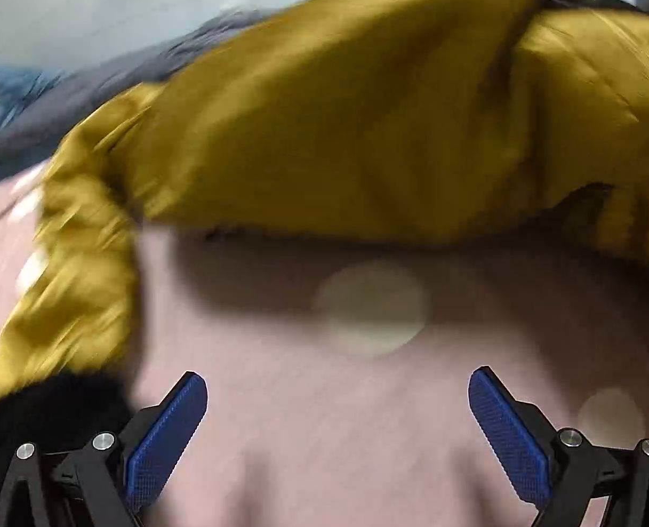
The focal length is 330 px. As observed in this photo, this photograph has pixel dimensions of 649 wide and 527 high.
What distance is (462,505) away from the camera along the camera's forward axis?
109 mm

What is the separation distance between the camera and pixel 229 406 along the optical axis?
0.522ft

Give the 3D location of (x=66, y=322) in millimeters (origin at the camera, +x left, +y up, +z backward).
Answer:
(176, -38, -168)

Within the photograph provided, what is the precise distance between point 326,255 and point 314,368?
75 millimetres

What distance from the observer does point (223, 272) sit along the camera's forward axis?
0.214 m

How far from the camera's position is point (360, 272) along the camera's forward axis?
0.649ft

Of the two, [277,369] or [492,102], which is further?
[277,369]

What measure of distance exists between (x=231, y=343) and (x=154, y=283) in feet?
0.282

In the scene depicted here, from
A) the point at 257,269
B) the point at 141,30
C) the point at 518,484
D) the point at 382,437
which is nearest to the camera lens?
the point at 518,484

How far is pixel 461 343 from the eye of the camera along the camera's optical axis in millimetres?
160

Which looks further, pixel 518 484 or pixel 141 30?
pixel 141 30

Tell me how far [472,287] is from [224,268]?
0.529 ft

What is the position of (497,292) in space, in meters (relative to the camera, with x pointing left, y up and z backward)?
(-0.104, -0.017, -0.176)

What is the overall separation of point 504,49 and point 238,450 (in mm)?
213

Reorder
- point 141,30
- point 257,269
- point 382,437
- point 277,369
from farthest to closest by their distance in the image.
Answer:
point 141,30 > point 257,269 > point 277,369 > point 382,437

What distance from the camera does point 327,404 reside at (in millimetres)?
153

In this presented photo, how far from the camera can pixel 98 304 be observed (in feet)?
0.590

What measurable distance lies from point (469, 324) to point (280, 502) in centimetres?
13.6

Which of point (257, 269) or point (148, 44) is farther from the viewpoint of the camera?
point (148, 44)

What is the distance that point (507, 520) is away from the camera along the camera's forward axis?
97 millimetres

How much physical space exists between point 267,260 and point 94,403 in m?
0.154

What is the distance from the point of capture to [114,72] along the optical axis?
0.817 metres

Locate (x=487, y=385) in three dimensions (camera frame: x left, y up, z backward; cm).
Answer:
(-5.2, -3.9, -9.0)
